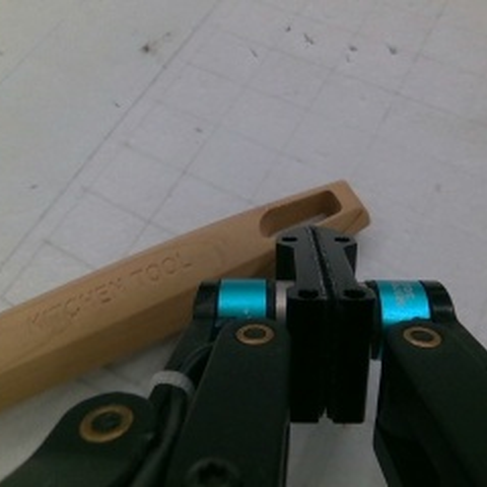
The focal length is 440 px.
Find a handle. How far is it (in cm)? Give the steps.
Position in the image: (104, 325)
Endpoints: (96, 270), (132, 352)
Apparent size = √((132 - 96)² + (352 - 270)²) = 90 px
Physical size ≈ 2.1 cm
Depth = focal length × physical size / apparent size = 440 × 2.1 / 90 = 10.3 cm
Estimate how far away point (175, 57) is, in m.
0.158
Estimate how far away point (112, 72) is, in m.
0.156
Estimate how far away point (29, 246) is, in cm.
12.8
